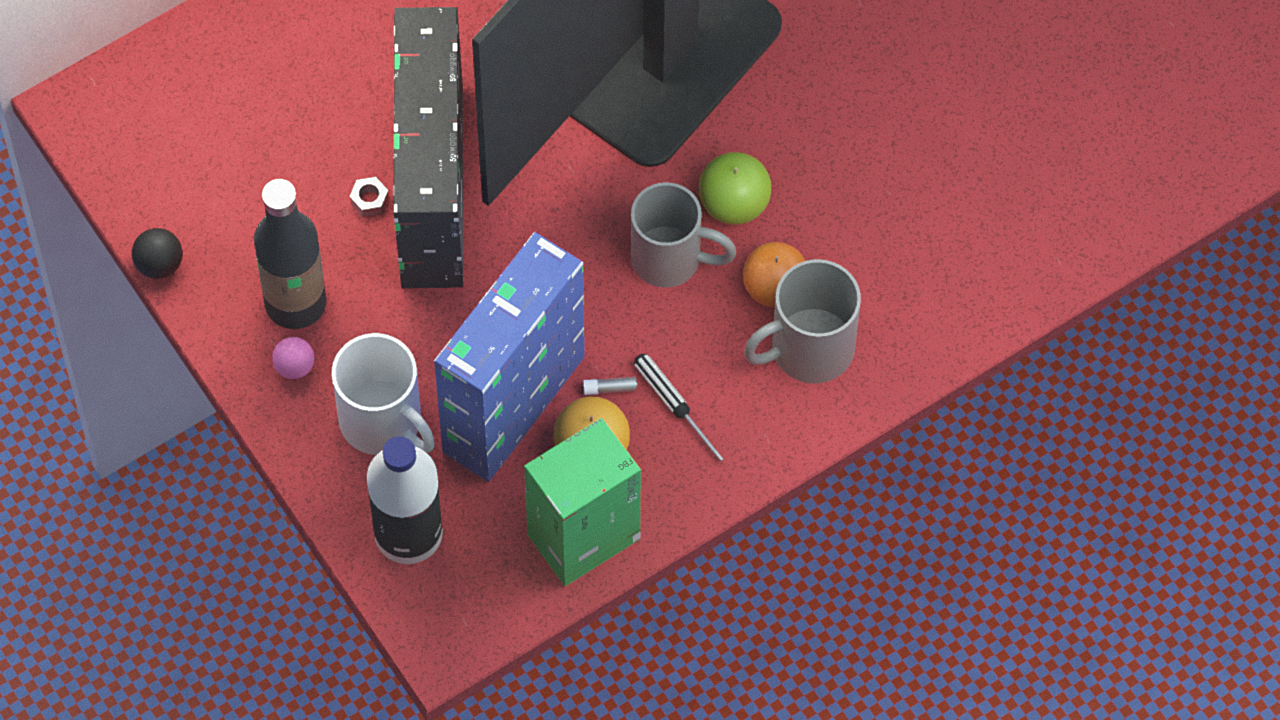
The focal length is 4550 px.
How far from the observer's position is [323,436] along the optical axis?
14.170 ft

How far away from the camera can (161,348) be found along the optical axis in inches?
202.07

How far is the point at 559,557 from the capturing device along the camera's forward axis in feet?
13.802

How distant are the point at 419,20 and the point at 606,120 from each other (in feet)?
0.777

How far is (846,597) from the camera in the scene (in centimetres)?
526.9

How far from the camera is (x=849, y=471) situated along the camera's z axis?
533.4 cm

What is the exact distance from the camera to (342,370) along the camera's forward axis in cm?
427.0

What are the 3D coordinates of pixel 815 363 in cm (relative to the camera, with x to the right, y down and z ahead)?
(16.6, 0.3, 430.1)

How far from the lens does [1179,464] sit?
17.518ft

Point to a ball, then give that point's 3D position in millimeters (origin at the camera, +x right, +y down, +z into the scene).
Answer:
[157, 253], at (-461, -102, 4346)

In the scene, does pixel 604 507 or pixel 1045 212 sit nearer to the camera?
pixel 604 507

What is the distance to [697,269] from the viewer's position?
4.393 m

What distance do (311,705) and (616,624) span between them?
14.29 inches

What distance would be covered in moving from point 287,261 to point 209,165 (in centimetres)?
24.3

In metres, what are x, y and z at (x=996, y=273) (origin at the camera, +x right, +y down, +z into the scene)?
(0.344, -0.083, 4.392)

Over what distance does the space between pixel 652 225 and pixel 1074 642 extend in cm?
108.0

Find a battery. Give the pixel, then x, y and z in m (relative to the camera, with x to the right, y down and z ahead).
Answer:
(610, 385), at (-0.028, 0.024, 4.327)

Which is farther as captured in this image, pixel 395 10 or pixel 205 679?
pixel 205 679

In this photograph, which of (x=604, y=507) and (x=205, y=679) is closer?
(x=604, y=507)
